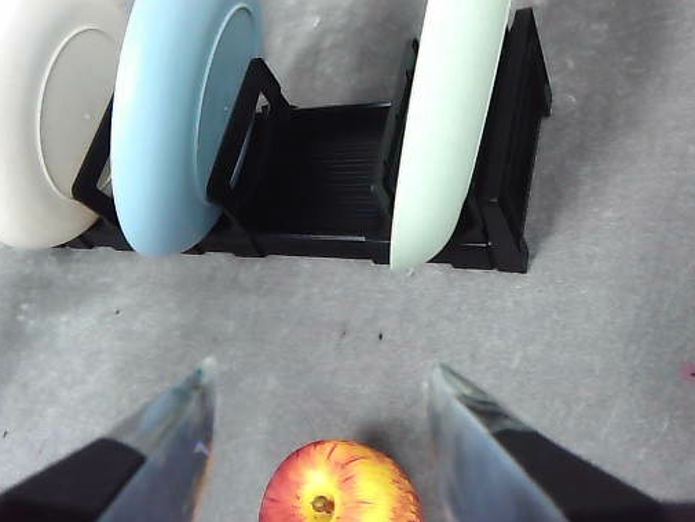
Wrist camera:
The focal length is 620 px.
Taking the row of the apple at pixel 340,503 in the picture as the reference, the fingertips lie above it.
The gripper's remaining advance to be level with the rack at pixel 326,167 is 318mm.
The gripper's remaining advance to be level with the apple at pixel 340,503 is 104mm.
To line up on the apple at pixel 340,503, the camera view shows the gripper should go down.
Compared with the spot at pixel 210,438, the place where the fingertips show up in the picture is higher.
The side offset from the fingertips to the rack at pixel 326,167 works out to 3mm right.
